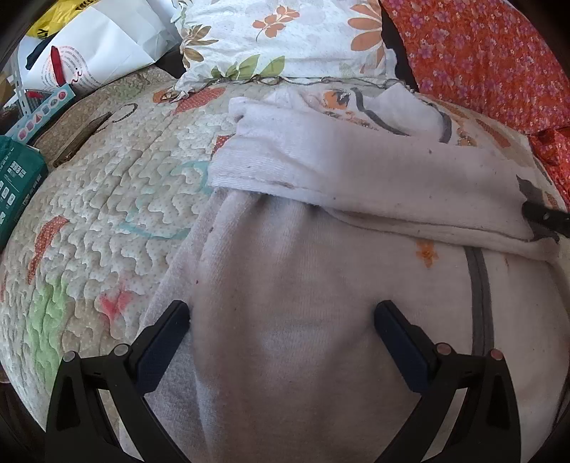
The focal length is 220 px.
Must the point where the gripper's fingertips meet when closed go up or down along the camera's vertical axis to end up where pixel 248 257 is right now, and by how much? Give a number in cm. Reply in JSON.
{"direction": "up", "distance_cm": 2.4}

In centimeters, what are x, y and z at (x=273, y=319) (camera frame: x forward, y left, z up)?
(9.7, 0.4, -3.8)

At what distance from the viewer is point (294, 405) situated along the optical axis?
0.077m

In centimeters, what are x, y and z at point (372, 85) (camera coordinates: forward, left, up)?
(28.2, -15.3, 25.9)

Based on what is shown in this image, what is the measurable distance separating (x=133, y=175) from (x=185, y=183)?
0.255 ft

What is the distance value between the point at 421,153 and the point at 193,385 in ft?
0.623

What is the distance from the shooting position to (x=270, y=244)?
0.119 m

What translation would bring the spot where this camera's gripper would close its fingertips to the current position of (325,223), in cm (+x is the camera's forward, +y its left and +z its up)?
(0.2, -2.6, 4.4)

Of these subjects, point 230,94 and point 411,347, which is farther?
point 230,94

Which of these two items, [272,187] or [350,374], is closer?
[350,374]

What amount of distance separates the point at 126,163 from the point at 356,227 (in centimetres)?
25.5

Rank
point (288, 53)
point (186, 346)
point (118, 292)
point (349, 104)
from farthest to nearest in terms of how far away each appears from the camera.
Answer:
point (288, 53) > point (349, 104) > point (118, 292) > point (186, 346)

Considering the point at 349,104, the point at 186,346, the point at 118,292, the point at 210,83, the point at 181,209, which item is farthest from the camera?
the point at 210,83

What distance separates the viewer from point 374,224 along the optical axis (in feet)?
0.415

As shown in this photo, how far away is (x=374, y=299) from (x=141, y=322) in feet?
0.431

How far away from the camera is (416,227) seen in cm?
11.8

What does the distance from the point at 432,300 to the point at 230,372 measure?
11.1 cm

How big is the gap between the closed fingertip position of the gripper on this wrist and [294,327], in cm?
3.6

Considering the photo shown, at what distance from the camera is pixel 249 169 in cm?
12.7

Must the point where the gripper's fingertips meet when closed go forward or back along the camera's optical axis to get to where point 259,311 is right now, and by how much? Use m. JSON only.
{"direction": "back", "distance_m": 0.032}

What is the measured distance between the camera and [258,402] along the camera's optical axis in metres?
0.076

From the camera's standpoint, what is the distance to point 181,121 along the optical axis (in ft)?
0.813

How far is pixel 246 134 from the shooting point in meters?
0.152

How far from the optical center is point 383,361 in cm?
8.6

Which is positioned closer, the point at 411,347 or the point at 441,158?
the point at 411,347

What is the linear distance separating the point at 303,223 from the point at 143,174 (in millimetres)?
179

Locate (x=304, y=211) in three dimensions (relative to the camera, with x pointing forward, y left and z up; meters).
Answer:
(0.127, -0.013, 0.016)
